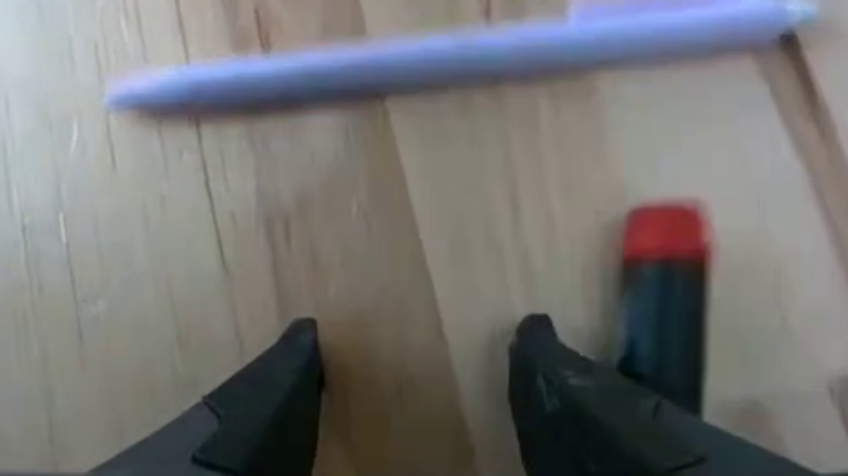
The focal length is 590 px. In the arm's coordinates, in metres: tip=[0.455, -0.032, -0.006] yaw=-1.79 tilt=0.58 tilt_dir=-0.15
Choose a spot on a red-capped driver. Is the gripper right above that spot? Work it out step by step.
Red-capped driver: at (664, 312)
Going straight down, the gripper lands at: (419, 353)
Offset right in the image ≈ 0.042 m
Offset up in the image ≈ 0.006 m
Image right, in the arm's axes = (cos(yaw), sin(yaw)) = (cos(-1.79), sin(-1.79)) = (-0.217, -0.976)
Image up, in the arm's axes = (-sin(yaw), cos(yaw)) = (0.976, -0.217)
Move = offset right × image right + offset up × image up = 0.042 × (-0.217, -0.976) + 0.006 × (0.976, -0.217) = (-0.003, -0.042) m
New position = tip + move = (0.455, -0.032) + (-0.003, -0.042) = (0.452, -0.074) m
Distance to move = √((-0.003)² + (-0.042)²) = 0.042 m
Lined up (within 0.02 m)? 0.042 ≥ 0.02, so no
